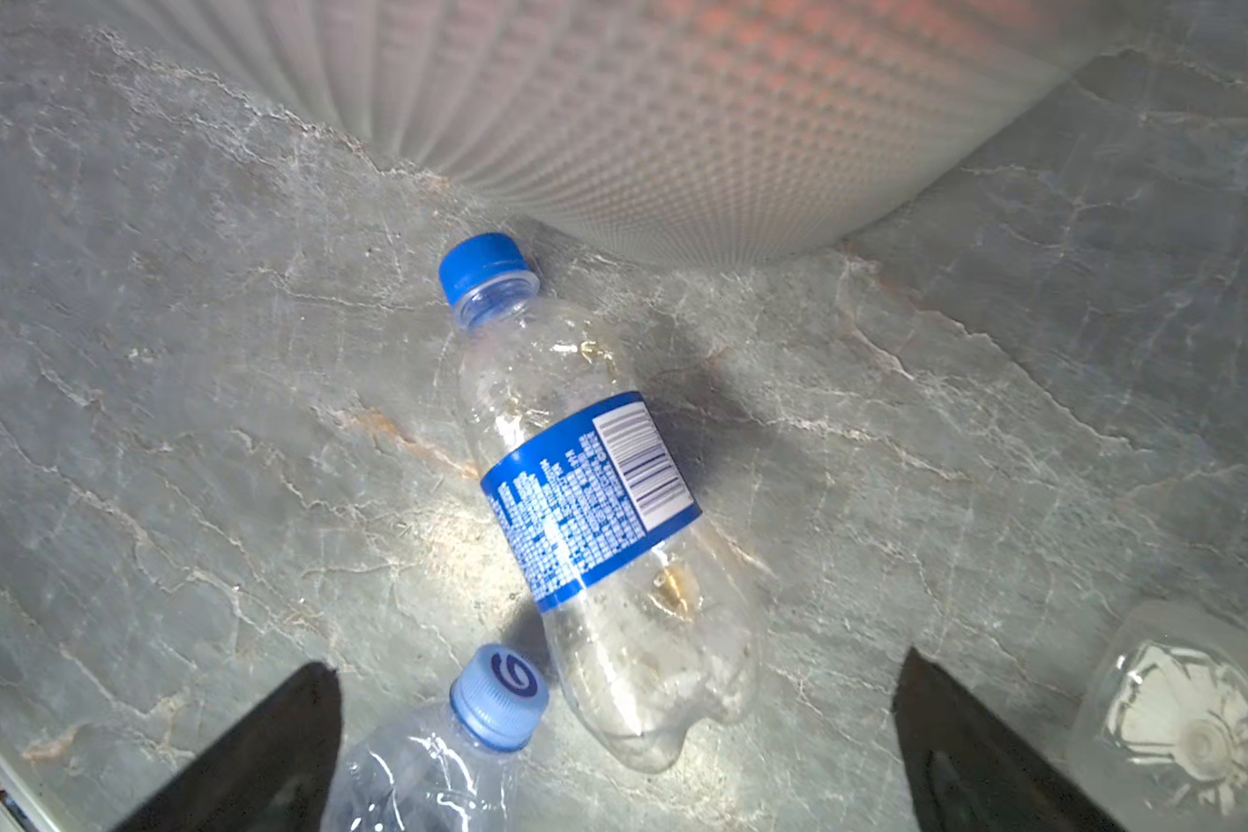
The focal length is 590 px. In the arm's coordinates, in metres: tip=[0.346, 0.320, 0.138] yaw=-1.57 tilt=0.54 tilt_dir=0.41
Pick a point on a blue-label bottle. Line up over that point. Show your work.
Blue-label bottle: at (591, 501)
Spot straight below the gripper: (670, 555)
Gap right in the picture ≈ -0.022 m
Gap up in the picture ≈ 0.014 m
Picture right, in the arm's axes = (cos(yaw), sin(yaw)) = (cos(-1.57), sin(-1.57)) = (0.001, -1.000)
Picture up, in the arm's axes = (-sin(yaw), cos(yaw)) = (1.000, 0.001)
Move = gap right × picture right + gap up × picture up = -0.022 × (0.001, -1.000) + 0.014 × (1.000, 0.001) = (0.014, 0.022) m
Target = tip + move = (0.346, 0.320) + (0.014, 0.022) = (0.360, 0.342) m
Length of the move = √(0.014² + 0.022²) = 0.026 m
Lined up to begin with (within 0.02 m)? 0.026 ≥ 0.02, so no
